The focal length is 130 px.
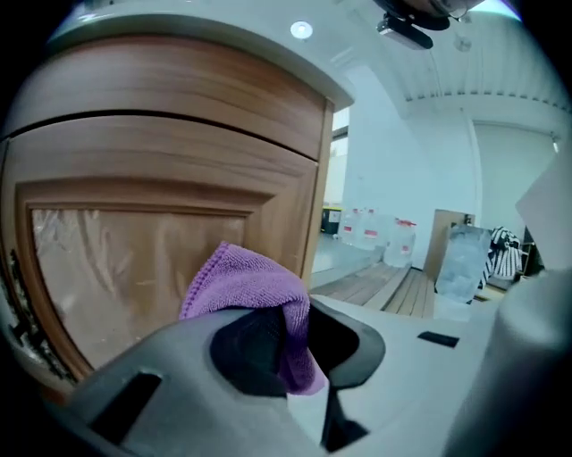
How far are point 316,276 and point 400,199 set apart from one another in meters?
2.067

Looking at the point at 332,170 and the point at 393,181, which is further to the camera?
the point at 332,170

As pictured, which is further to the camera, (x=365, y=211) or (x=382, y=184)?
(x=382, y=184)

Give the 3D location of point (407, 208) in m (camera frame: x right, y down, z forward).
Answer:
(1.834, -0.317, 1.733)

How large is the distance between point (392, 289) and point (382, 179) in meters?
2.021

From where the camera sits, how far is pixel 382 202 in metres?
2.064

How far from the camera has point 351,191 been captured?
2557 millimetres

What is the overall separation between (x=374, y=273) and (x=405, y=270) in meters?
0.481

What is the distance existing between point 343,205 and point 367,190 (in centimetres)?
58.4

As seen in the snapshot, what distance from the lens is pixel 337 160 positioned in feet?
10.724

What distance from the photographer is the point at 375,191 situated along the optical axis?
216.5cm

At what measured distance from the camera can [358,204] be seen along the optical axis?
7.977 ft

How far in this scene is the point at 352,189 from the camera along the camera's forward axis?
100.02 inches

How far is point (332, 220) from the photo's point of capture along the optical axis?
2684 millimetres

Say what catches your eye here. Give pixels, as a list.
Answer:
- cloth (260,295)

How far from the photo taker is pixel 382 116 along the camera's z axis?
1.878 m

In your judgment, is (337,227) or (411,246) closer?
(411,246)

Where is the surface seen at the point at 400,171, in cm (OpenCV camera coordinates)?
(181.6, -94.6, 179.0)
